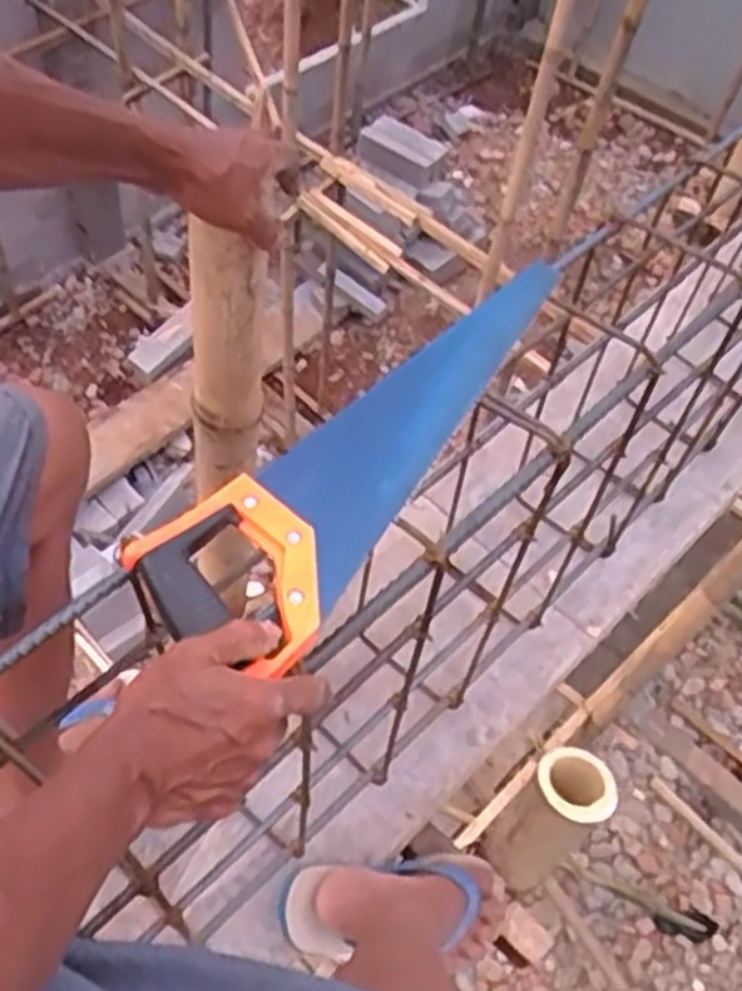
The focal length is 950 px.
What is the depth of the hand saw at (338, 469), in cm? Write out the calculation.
Opposite edges: (122, 567), (557, 269)
Physical span ≈ 36.1 cm
Apparent span = √((557 - 122)² + (567 - 269)²) = 527 px
Distance from the camera = focal length × physical span / apparent span = 950 × 36.1 / 527 = 65.1 cm
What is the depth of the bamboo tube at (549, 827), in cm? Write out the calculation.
Opposite edges: (491, 866), (603, 761)
Physical span ≈ 15.6 cm
Apparent span = √((603 - 491)² + (866 - 761)²) = 154 px
Distance from the camera = focal length × physical span / apparent span = 950 × 15.6 / 154 = 96.2 cm
